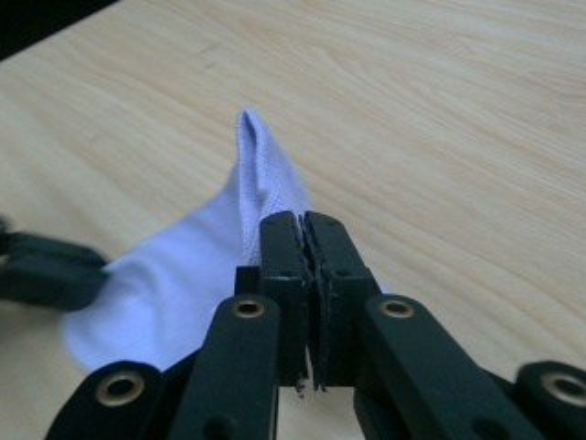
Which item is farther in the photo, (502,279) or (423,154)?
(423,154)

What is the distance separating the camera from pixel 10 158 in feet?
0.816

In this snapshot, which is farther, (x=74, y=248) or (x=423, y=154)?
(x=423, y=154)

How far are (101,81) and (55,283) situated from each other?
19.8 cm

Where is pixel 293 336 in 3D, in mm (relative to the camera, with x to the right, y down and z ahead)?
(0, 22, 77)

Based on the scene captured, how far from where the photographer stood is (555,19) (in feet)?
0.977

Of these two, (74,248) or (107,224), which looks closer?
(74,248)

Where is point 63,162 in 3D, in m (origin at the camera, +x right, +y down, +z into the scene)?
(-0.146, -0.037, 0.242)

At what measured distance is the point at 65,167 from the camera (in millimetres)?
239

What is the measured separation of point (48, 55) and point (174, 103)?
0.156m

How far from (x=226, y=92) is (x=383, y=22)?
0.454 feet

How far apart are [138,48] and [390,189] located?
247 mm

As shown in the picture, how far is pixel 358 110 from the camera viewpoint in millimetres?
252

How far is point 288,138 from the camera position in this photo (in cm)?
24.1

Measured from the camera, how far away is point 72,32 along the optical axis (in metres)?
0.353

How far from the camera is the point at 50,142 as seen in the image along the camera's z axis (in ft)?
0.838

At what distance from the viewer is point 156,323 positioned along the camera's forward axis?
0.170 m
